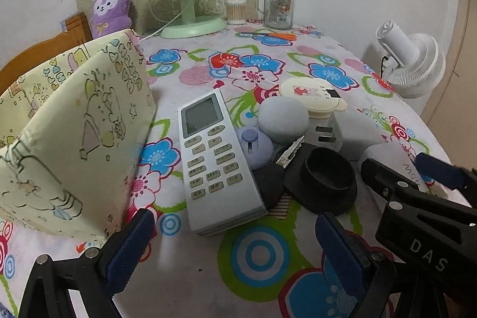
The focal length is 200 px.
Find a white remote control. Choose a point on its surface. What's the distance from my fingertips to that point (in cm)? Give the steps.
Where the fingertips would meet: pixel (233, 206), depth: about 13.1 cm
White remote control: pixel (223, 199), depth: about 11.2 cm
Ahead = object depth - fingertip depth = 11.2 - 13.1 = -1.9 cm
Right of the fingertips: about -0.5 cm
Down from the fingertips: about -0.9 cm
Distance = sqrt(ahead^2 + right^2 + down^2) = sqrt((-1.9)^2 + (-0.5)^2 + (-0.9)^2) = 2.2 cm
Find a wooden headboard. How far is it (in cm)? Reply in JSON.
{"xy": [78, 32], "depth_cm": 41.4}
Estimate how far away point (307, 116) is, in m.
0.172
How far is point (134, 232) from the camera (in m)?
0.083
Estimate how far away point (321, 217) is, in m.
0.101
